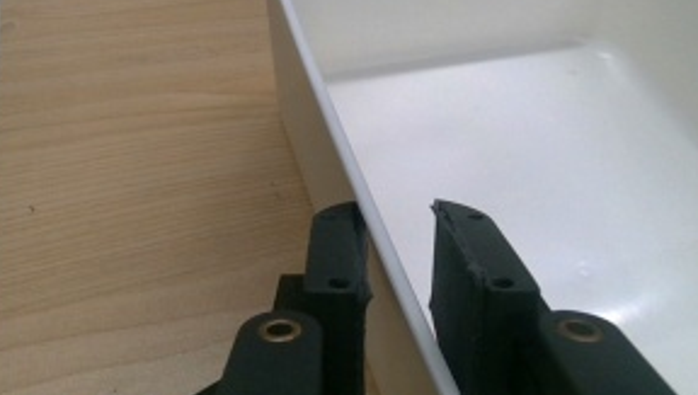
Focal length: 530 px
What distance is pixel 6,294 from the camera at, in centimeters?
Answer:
17.6
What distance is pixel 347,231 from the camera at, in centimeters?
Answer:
9.1
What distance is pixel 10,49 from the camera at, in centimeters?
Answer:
24.8
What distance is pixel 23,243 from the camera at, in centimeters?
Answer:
18.8
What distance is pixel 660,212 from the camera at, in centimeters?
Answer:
22.2
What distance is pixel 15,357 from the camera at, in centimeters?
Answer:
16.3
